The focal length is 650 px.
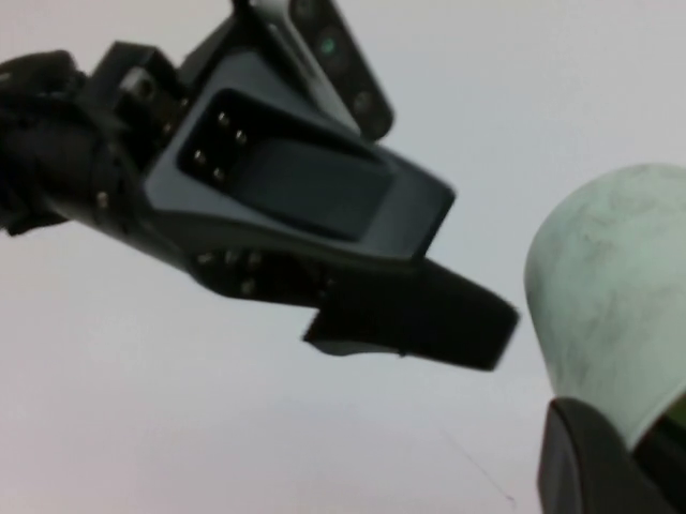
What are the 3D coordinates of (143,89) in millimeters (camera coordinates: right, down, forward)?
(-53, -49, 176)

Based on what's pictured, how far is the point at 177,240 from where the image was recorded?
0.193 m

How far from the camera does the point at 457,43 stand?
0.571 m

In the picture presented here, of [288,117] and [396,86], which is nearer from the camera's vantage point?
[288,117]

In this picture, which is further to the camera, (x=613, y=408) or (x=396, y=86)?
(x=396, y=86)

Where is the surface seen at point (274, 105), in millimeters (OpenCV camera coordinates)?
(-18, -45, 176)

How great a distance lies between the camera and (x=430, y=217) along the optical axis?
157 millimetres

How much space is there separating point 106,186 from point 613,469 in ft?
0.609

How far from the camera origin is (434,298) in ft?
0.681

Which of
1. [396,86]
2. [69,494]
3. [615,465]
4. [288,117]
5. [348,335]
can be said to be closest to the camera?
[615,465]

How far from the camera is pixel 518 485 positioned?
23.05 inches

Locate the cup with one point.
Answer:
(611,290)

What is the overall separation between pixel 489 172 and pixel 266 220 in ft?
1.455

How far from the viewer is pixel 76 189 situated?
23.5cm

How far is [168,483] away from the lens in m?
0.641

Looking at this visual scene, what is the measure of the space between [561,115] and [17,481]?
0.632 metres

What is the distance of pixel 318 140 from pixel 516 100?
1.452ft

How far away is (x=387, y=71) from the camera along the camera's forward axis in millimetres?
577
